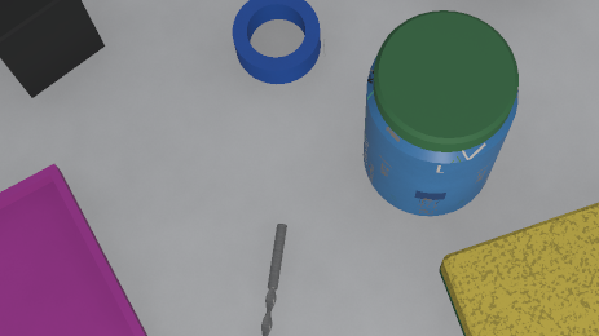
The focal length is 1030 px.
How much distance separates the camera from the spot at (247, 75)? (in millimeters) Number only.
574
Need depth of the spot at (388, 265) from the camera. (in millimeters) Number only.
538
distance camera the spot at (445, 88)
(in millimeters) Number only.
443
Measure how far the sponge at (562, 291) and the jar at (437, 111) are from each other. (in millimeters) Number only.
128
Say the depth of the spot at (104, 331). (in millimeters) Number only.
531
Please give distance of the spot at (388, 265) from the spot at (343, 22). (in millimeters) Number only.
142
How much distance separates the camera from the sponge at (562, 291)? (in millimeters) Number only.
504
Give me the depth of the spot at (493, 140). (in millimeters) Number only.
454
